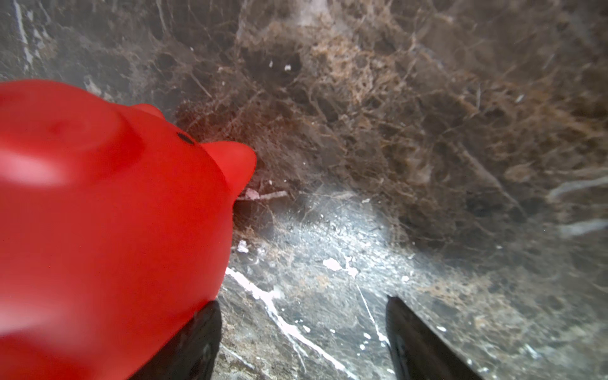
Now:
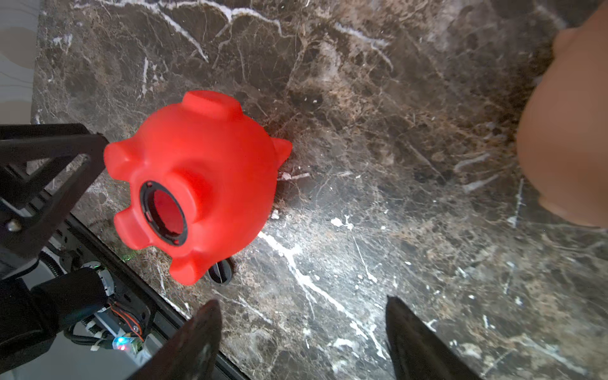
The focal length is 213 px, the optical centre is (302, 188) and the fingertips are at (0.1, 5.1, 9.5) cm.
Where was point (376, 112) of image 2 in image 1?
[403, 87]
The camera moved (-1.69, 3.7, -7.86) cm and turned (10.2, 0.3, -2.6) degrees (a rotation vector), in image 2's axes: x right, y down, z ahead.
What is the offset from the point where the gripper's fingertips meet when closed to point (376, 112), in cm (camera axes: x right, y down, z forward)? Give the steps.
In image 1: (403, 87)
Lens distortion: small, but non-square pixels can throw off triangulation
Depth by eye ~ 17.7 cm
Right of the camera ~ 6.2 cm
Down from the camera ~ -5.9 cm
Offset = (right, down, depth) - fingertips = (6.2, -5.9, 17.7) - (0.1, 5.1, 9.5) = (6.1, -11.0, 8.2) cm
Between the fingers? no
